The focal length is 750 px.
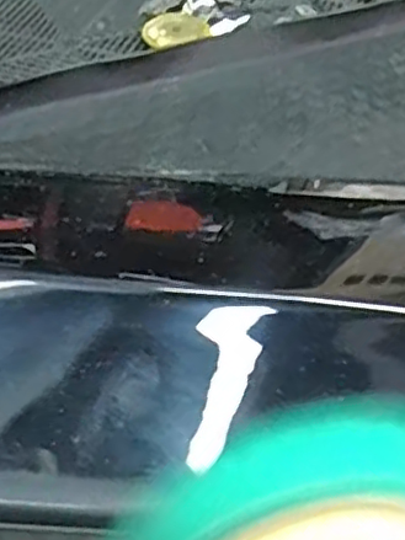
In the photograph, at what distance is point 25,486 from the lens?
0.197m

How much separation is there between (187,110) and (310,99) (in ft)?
0.556

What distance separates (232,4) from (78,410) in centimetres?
109.3

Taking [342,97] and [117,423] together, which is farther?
[342,97]

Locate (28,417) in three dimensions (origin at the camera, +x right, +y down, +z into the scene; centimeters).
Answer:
(-4.8, 4.1, 20.5)

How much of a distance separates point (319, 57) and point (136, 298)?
946 millimetres

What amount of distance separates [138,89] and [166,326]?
33.70 inches

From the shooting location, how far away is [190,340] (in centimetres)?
21.8

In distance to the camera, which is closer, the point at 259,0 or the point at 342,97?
the point at 342,97

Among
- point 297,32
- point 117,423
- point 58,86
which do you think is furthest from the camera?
point 297,32

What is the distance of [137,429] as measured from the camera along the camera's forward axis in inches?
8.12

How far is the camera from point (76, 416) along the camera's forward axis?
0.207 m

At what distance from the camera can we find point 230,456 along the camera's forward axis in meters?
0.179

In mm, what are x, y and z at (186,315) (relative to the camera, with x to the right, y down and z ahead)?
(-5, 14, 222)

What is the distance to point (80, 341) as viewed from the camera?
216 millimetres

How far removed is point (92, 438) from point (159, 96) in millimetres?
875

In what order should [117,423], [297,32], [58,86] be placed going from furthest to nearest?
[297,32]
[58,86]
[117,423]

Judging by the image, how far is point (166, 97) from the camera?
103.3 centimetres

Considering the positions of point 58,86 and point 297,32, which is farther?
point 297,32

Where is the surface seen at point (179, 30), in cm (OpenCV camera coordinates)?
(-3.3, -34.5, 111.4)

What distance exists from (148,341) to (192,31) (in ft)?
3.201

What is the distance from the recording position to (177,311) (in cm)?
22.2

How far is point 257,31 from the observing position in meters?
1.120
